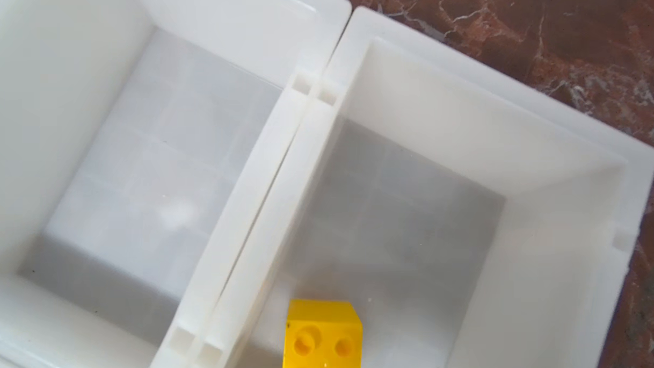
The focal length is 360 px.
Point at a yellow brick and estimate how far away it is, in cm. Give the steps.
Position in the image: (321, 353)
Opposite edges: (283, 352), (361, 357)
Apparent size = sqrt((361 - 283)^2 + (357 - 352)^2) = 78 px
Actual size: about 3.2 cm
Distance = focal length * actual size / apparent size = 360 * 3.2 / 78 = 14.8 cm
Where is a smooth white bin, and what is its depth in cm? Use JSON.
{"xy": [558, 269], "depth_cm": 14.0}
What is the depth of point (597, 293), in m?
0.123
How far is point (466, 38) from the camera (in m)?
0.222
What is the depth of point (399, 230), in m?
0.198
